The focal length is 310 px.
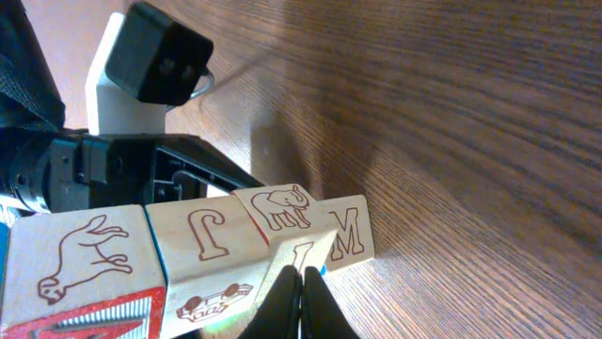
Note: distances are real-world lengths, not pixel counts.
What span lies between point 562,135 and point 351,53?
89mm

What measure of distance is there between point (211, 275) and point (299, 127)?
111 millimetres

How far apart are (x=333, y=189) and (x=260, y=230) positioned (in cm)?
6.7

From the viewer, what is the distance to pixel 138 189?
15.8 cm

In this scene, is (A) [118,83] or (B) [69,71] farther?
(B) [69,71]

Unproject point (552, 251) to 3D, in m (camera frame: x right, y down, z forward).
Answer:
(0.073, 0.024, 0.087)

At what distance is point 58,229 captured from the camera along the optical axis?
0.076 meters

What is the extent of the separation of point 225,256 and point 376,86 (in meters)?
0.094

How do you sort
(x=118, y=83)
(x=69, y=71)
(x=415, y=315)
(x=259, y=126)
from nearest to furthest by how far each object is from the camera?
(x=415, y=315) < (x=118, y=83) < (x=259, y=126) < (x=69, y=71)

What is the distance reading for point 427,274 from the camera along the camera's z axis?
0.390 ft

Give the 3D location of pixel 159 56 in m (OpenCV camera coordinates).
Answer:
(-0.068, -0.054, 0.148)

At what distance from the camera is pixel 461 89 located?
4.13 inches

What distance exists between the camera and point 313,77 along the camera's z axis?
16.6 centimetres

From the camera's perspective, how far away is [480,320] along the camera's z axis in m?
0.104

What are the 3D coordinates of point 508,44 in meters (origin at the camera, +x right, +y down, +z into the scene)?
(0.065, -0.038, 0.093)

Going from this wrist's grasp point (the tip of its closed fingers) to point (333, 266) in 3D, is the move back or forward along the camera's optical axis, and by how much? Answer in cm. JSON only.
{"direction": "forward", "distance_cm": 2.9}

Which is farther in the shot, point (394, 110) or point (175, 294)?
point (394, 110)

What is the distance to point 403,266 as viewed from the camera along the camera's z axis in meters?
0.127

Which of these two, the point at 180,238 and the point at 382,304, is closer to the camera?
the point at 180,238

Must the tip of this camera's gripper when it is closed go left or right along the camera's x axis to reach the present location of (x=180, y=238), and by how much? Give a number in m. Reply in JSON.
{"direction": "left", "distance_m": 0.034}

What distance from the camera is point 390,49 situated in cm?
12.6

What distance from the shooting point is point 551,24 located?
0.085 m

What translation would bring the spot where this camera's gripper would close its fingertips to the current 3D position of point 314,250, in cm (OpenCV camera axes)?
(0.6, -0.5, 1.7)

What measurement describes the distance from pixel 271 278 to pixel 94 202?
0.301 feet

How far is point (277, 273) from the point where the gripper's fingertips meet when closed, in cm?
1.2

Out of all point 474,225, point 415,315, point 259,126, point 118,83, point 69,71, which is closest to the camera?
point 474,225

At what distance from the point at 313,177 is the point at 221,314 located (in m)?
0.089
